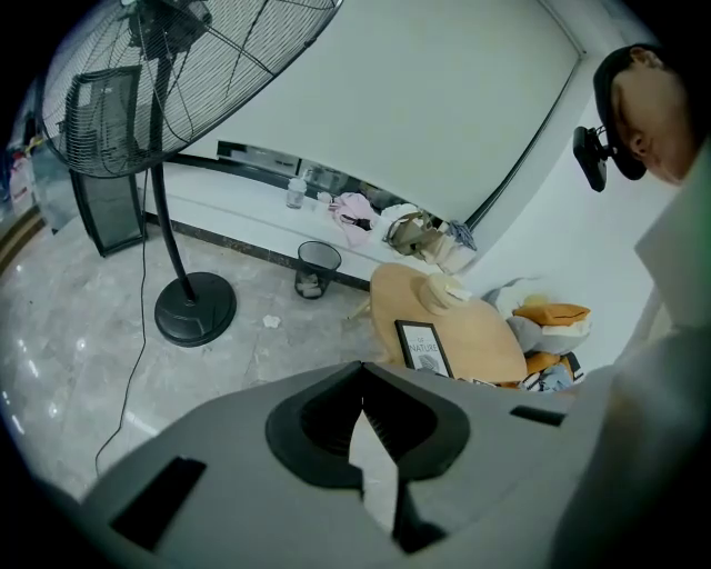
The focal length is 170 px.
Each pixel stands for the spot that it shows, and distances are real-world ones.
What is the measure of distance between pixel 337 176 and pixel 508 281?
154.6 centimetres

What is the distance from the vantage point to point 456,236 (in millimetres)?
993

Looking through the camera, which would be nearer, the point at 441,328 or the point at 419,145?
the point at 441,328

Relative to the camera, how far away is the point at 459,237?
97.6cm

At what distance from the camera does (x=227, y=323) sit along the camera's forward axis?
62.7 centimetres

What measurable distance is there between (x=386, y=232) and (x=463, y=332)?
0.618m

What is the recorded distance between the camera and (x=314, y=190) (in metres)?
1.011

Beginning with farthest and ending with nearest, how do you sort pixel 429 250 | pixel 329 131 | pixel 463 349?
pixel 429 250 > pixel 329 131 > pixel 463 349

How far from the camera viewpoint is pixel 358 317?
1.005m

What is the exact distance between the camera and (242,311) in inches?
28.10

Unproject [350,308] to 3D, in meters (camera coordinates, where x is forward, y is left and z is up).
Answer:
(1.031, 0.044, -0.165)

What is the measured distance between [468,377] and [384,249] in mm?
727

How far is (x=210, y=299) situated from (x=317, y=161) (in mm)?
871

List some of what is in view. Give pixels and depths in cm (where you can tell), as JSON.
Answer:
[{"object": "small bin", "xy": [319, 268], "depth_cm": 86.9}, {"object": "standing fan", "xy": [168, 66]}]

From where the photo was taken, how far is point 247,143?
0.638 meters

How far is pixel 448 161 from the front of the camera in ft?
2.555

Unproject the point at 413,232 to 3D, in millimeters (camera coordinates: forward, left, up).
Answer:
(883, -311, 272)

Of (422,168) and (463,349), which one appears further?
(422,168)
